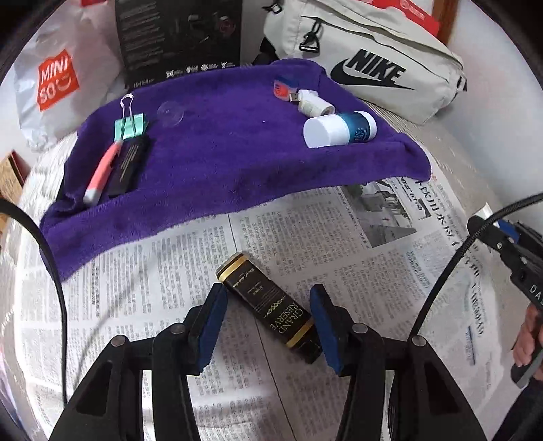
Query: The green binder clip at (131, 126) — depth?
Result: It's 17.6 centimeters away.
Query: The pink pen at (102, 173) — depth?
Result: It's 14.5 centimeters away.
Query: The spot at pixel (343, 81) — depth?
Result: It's 24.8 centimeters away.
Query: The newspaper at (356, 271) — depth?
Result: It's 13.6 centimeters away.
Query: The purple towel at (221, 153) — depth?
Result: It's 17.4 centimeters away.
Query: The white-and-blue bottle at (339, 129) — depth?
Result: It's 15.7 centimeters away.
